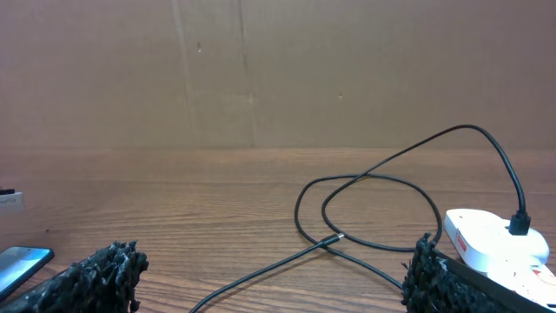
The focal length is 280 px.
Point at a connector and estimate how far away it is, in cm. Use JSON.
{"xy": [519, 222], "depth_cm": 26.3}
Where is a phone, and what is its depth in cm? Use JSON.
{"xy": [23, 260], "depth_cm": 36.3}
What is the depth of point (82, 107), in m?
0.705
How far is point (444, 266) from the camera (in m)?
0.077
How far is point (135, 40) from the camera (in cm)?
61.5
